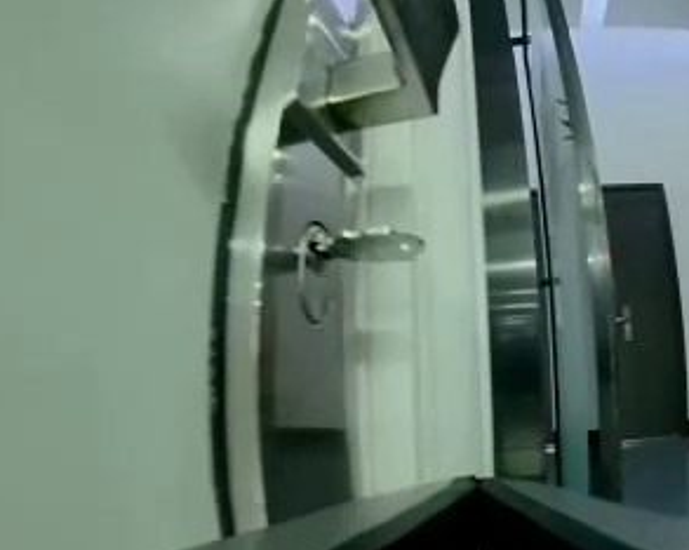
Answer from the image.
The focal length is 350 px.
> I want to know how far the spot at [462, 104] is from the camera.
26.2cm or so.
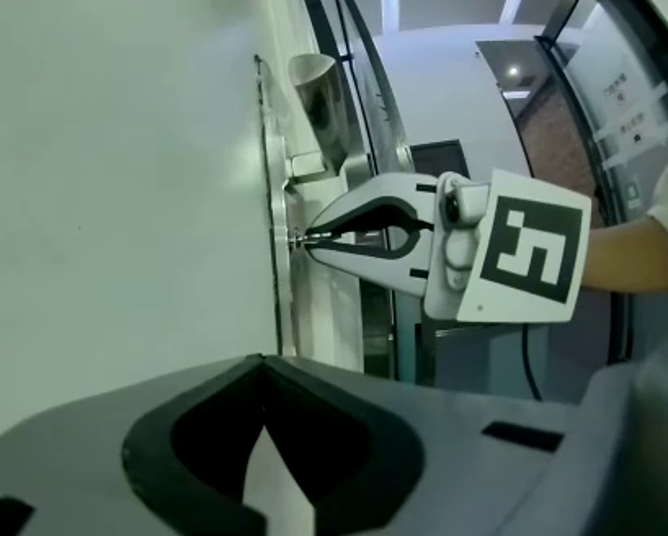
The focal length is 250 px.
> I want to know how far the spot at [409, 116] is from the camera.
312.9cm or so.
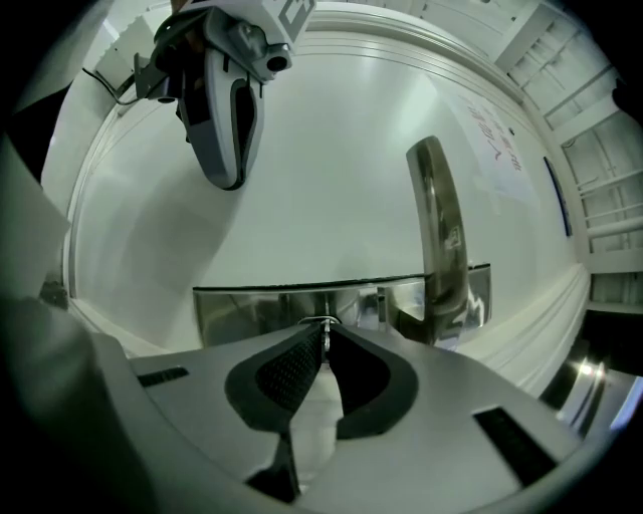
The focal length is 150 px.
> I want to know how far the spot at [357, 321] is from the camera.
11.6cm or so.
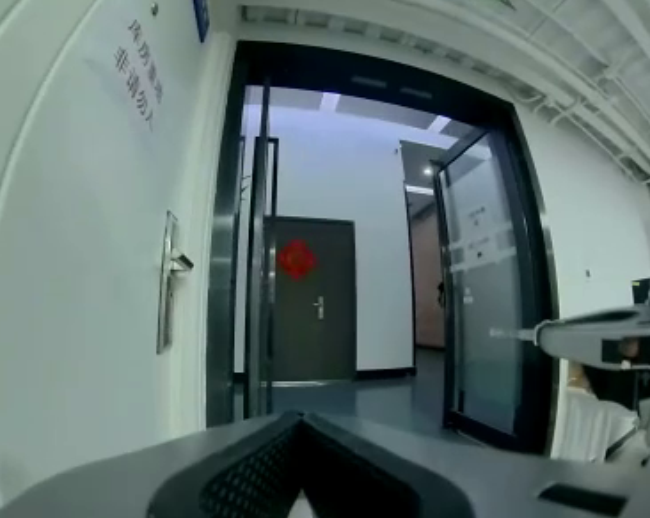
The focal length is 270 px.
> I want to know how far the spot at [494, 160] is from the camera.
170.1cm or so.
